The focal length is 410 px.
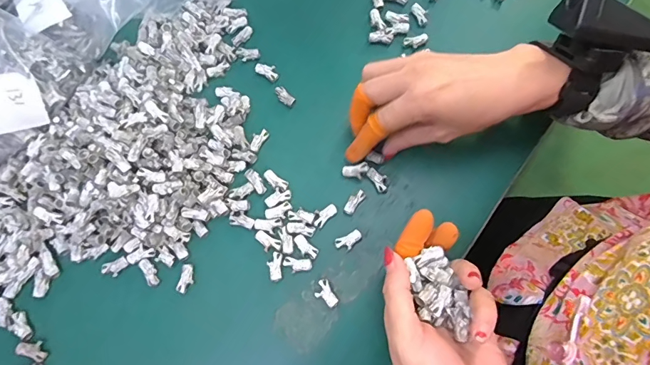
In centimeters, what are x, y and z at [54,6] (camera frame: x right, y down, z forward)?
(-24.4, -15.9, 36.8)

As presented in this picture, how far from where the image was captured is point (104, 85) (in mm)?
356

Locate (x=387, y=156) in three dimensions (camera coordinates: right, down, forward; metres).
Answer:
(0.053, -0.022, 0.348)

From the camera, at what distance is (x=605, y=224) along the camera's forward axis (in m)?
0.362

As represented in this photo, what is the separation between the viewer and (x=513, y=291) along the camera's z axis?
13.17 inches

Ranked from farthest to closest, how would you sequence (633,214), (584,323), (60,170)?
(633,214) → (60,170) → (584,323)

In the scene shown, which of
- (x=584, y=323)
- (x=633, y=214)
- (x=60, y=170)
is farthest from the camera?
(x=633, y=214)

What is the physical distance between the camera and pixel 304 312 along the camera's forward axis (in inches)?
12.63

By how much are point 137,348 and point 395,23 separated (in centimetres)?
36.4

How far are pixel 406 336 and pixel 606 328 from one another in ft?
0.376

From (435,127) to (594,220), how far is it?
0.585 ft

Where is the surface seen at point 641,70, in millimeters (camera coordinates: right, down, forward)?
(230, -81, 296)

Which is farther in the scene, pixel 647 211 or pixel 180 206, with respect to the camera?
pixel 647 211

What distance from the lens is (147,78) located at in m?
0.352

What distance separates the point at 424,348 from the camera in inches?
9.55

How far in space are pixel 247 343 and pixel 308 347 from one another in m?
0.049

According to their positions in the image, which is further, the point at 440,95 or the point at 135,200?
the point at 135,200

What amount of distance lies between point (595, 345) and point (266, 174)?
0.844 ft

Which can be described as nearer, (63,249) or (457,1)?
(63,249)

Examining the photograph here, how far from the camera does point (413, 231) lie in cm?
28.3

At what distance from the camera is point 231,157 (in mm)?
355

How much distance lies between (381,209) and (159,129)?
19.8cm

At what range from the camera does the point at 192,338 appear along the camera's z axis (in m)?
0.320
